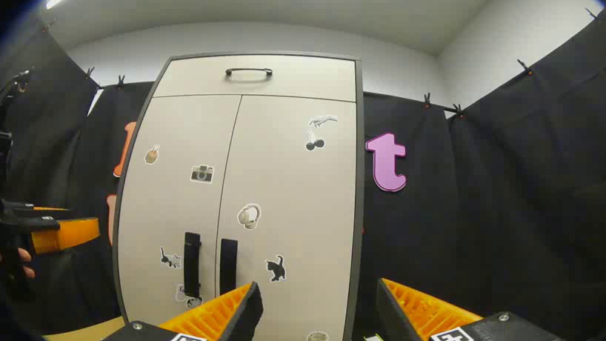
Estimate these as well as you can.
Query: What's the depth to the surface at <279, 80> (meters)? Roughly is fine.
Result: It's 0.5 m away.
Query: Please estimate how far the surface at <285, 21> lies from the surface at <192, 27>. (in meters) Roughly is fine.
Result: ~0.9 m
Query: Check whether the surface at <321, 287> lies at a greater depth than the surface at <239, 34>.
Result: no
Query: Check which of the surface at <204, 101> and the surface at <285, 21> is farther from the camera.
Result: The surface at <285, 21>, by depth.
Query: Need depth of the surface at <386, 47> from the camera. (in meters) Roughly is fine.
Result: Around 1.9 m.
